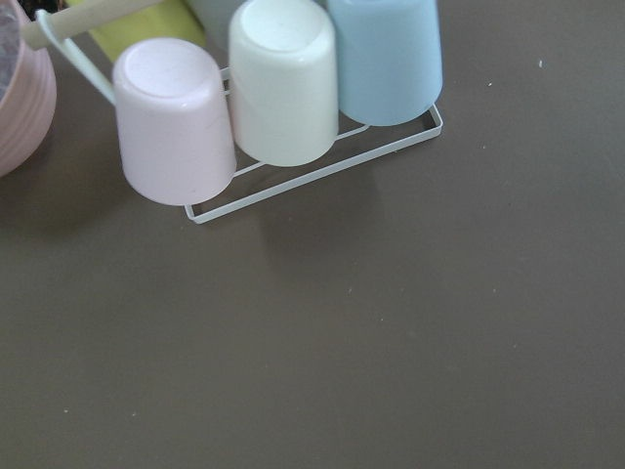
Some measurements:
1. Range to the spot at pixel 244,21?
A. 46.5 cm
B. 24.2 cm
B. 24.2 cm
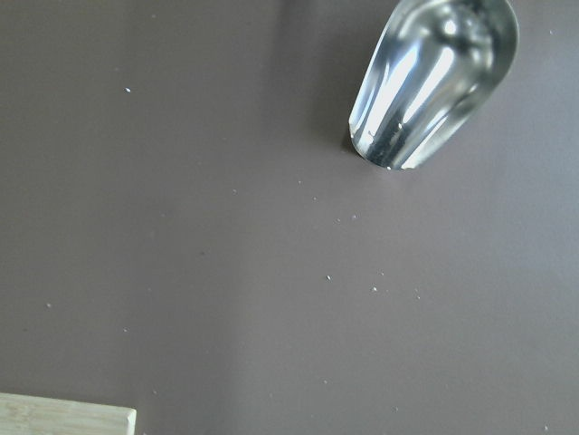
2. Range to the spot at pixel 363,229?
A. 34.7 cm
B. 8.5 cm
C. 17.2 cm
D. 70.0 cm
A. 34.7 cm
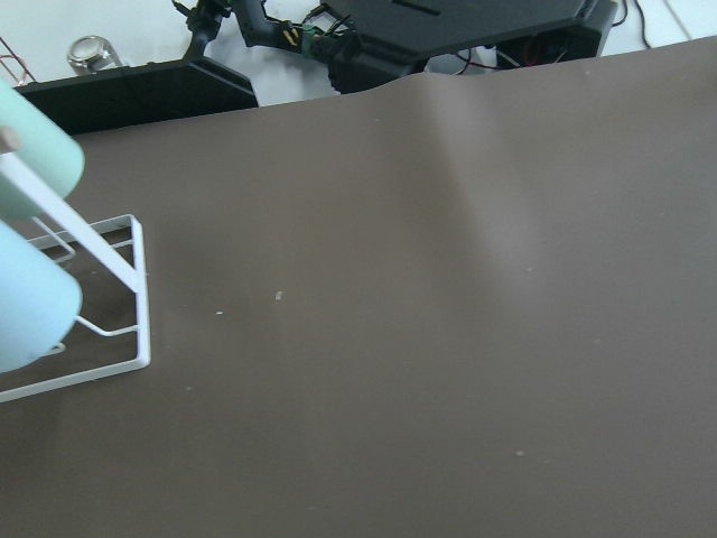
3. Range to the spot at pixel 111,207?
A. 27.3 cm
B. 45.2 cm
B. 45.2 cm
